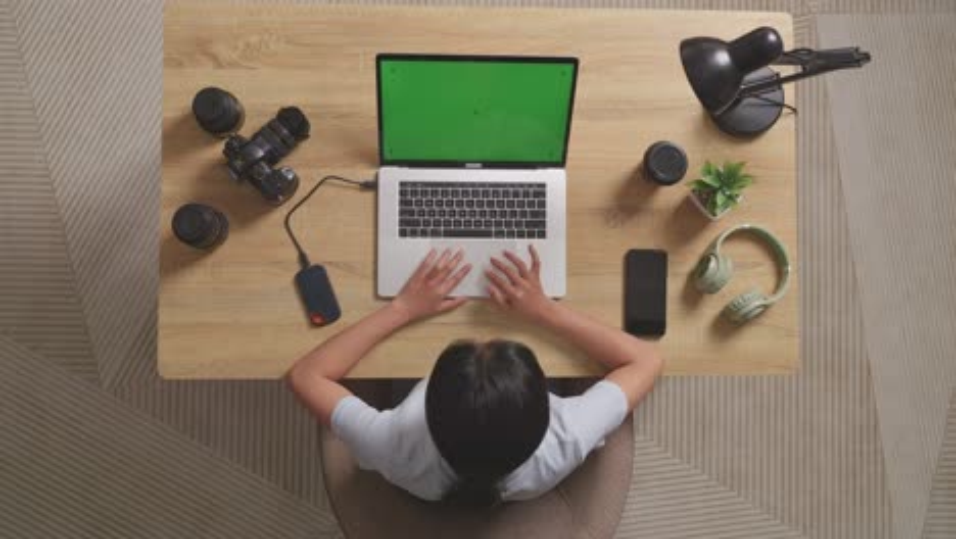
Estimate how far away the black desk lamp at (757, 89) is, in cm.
112.5
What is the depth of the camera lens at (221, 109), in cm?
124.0
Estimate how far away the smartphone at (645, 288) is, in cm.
128.9
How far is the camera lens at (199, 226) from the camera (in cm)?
120.4
